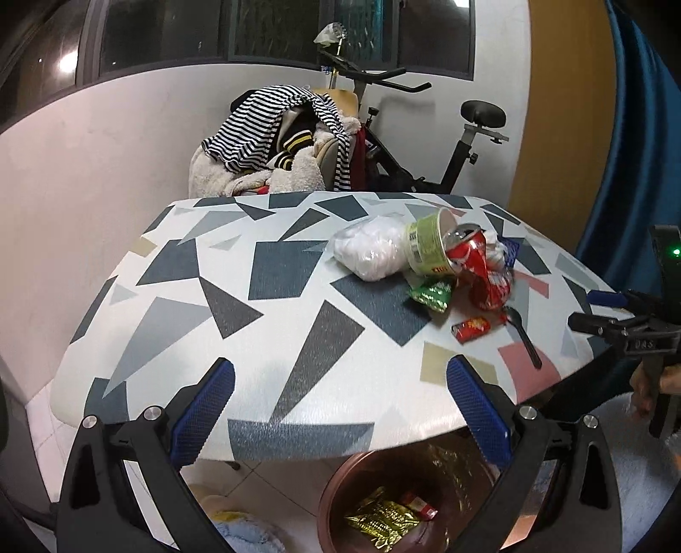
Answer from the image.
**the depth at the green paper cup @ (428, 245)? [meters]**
0.284 m from the camera.

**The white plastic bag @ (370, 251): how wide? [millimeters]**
Best guess: 86 mm.

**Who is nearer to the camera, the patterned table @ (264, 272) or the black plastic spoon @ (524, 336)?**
That's the black plastic spoon.

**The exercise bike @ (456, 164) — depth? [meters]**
It's roughly 0.976 m from the lens.

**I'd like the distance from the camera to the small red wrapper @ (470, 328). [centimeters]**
About 26.0 cm.

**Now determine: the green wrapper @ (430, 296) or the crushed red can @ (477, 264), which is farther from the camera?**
The more distant is the green wrapper.

